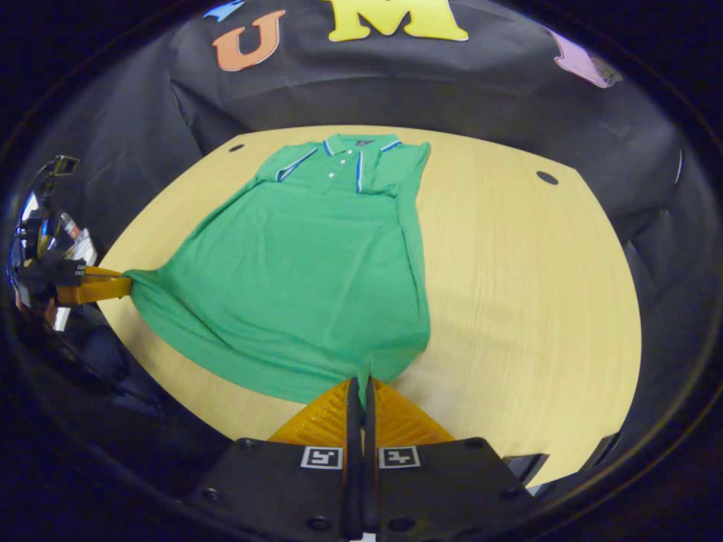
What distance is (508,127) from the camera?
1.381ft

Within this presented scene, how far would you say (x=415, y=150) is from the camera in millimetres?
444

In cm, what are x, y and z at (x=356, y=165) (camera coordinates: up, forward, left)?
(22.1, 40.8, 0.9)

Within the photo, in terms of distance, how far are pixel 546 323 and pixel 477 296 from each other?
0.315ft

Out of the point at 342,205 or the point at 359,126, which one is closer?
the point at 342,205

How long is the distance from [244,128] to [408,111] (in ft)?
1.916

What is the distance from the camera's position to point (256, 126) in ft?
2.101

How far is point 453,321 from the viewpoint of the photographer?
0.737 feet

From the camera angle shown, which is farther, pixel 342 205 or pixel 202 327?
pixel 342 205

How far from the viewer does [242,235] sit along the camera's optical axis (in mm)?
320

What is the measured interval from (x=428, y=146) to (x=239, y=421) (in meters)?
0.598

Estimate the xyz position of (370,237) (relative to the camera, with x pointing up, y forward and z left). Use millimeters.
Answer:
(48, 300, -11)

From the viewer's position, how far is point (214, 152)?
2.013 ft

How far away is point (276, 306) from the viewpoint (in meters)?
0.246

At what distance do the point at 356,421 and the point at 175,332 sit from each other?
0.259 meters

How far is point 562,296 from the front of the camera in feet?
0.728

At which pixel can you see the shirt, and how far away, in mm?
(306, 278), 267 mm

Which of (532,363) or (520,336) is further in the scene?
(520,336)
